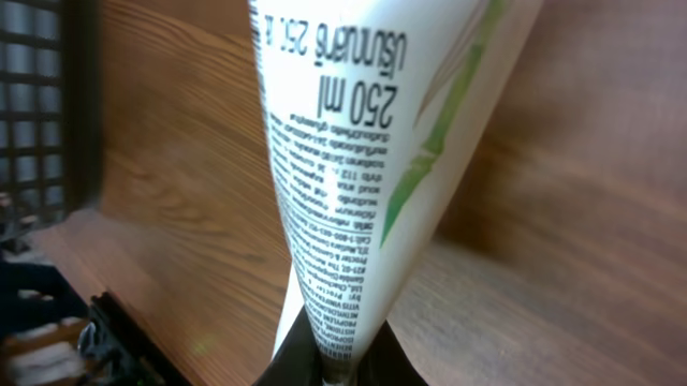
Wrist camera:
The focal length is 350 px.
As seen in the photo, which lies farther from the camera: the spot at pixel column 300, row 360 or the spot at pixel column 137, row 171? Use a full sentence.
Of the spot at pixel column 300, row 360 and the spot at pixel column 137, row 171, the more distant from the viewpoint is the spot at pixel column 137, row 171.
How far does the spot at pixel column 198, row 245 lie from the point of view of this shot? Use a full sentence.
Along the camera's viewing axis, the spot at pixel column 198, row 245 is 346 millimetres out.
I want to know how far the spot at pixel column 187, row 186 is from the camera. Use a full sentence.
Relative to the camera, the spot at pixel column 187, row 186 sits at a depth of 342 millimetres.
